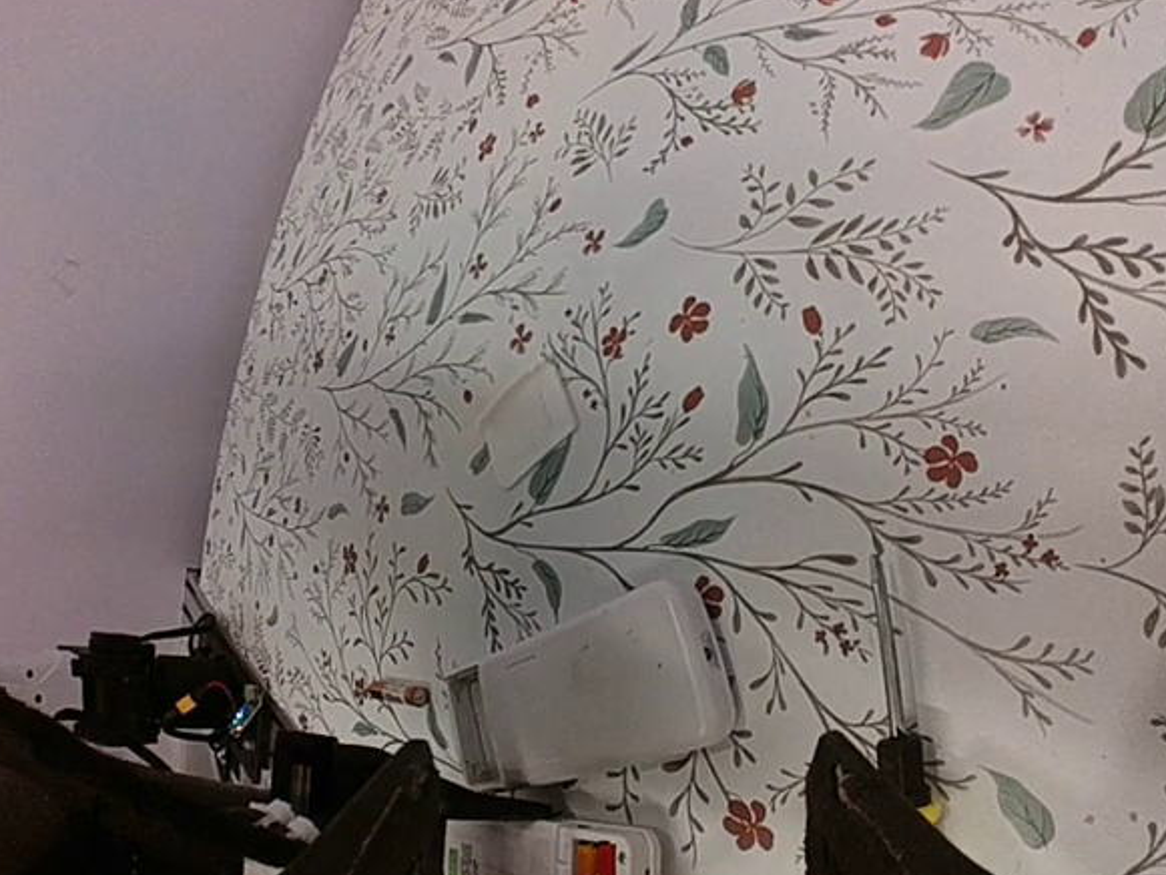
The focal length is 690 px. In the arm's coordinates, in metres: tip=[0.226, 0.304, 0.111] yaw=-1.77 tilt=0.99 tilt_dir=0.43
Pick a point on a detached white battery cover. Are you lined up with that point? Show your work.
Detached white battery cover: pixel (625, 685)
Where the gripper would land, going straight down: (878, 693)
Error right in the picture ≈ -0.076 m
Error up in the picture ≈ 0.005 m
Picture right, in the arm's axes = (cos(yaw), sin(yaw)) = (cos(-1.77), sin(-1.77)) = (-0.198, -0.980)
Picture up, in the arm's axes = (-sin(yaw), cos(yaw)) = (0.980, -0.198)
Move = error right × picture right + error up × picture up = -0.076 × (-0.198, -0.980) + 0.005 × (0.980, -0.198) = (0.020, 0.073) m
New position = tip + move = (0.226, 0.304) + (0.020, 0.073) = (0.246, 0.377) m
Distance to move = √(0.020² + 0.073²) = 0.076 m
Lined up (within 0.02 m)? 0.076 ≥ 0.02, so no
